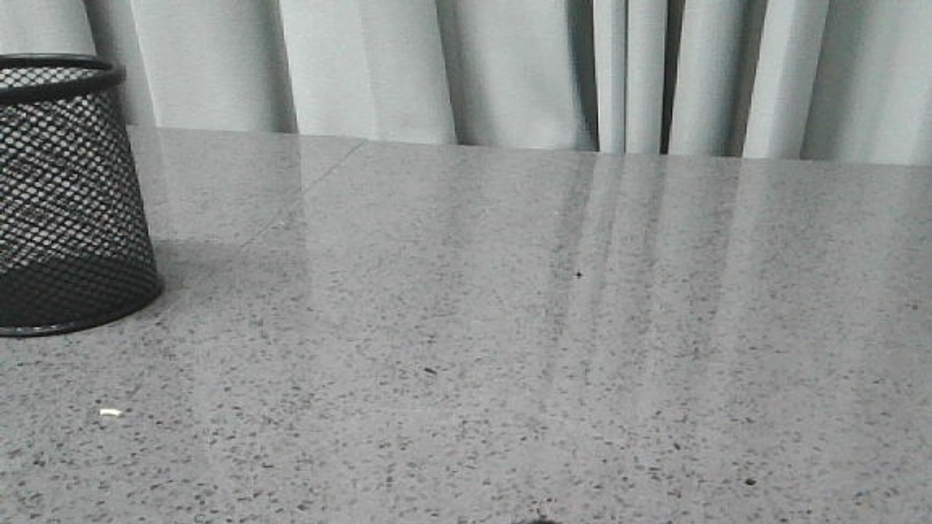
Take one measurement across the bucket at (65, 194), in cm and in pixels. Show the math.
Real size ≈ 12.2 cm
Edges: (80, 57), (80, 329)
Size in pixels = 329 - 57 = 272 px
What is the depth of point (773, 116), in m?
0.595
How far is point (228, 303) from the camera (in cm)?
35.7
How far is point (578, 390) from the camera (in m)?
0.298
